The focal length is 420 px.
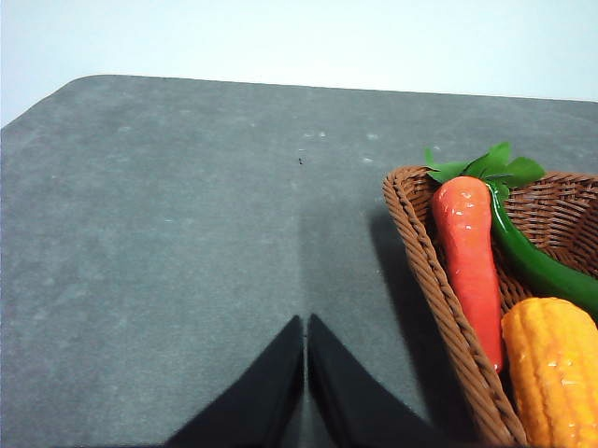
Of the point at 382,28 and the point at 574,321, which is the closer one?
the point at 574,321

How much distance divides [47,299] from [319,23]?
0.563 meters

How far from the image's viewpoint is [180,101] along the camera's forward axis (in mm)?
623

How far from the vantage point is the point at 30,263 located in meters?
0.311

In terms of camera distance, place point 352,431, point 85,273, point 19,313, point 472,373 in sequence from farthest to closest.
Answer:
1. point 85,273
2. point 19,313
3. point 472,373
4. point 352,431

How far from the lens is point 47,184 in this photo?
1.322 ft

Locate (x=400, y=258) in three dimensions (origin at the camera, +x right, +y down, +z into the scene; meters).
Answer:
(0.073, 0.028, 0.347)

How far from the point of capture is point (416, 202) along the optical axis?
334 millimetres

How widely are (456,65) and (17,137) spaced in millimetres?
646

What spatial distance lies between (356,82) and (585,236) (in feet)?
1.568

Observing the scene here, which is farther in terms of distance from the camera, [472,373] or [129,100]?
[129,100]

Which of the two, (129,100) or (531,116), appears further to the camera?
(531,116)

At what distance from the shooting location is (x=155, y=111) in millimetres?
579

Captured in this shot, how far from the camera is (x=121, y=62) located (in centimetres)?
68.8

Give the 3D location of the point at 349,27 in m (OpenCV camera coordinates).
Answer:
(0.062, -0.310, 0.674)

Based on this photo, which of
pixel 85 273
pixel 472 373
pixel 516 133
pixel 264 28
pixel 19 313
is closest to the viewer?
pixel 472 373

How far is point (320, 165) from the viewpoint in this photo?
0.480m

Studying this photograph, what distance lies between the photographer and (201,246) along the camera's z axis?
34.2cm

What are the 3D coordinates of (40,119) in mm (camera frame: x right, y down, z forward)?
(-335, -128, 529)

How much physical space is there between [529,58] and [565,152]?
9.68 inches

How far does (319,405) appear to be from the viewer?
9.6 centimetres

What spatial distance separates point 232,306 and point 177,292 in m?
0.041

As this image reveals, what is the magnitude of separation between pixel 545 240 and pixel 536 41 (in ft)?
1.632
